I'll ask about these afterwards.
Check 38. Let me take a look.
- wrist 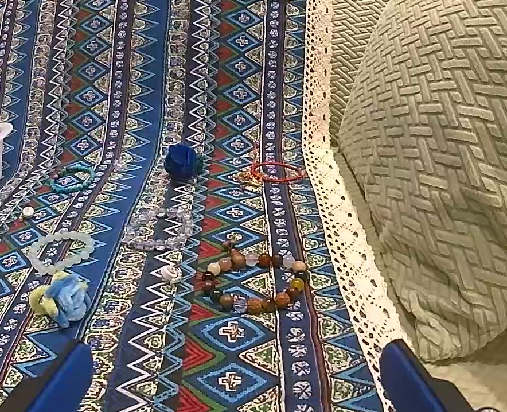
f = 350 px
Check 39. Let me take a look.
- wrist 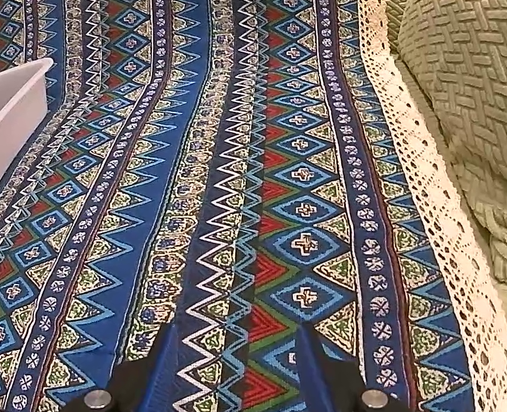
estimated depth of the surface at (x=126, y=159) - 11.9 in
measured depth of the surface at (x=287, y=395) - 5.9 in
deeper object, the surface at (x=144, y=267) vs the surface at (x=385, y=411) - the surface at (x=144, y=267)
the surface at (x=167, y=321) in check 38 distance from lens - 8.7 in
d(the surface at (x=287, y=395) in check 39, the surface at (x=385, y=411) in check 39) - 3.8 in
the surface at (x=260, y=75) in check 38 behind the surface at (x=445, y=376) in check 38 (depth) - 10.4 in
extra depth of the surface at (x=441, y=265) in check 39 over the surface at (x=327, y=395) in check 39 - 4.5 in
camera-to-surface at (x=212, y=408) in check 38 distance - 6.6 in
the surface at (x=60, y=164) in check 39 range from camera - 12.5 in
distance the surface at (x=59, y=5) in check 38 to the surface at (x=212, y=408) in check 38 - 21.6 in
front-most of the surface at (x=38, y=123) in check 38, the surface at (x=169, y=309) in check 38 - the surface at (x=169, y=309) in check 38
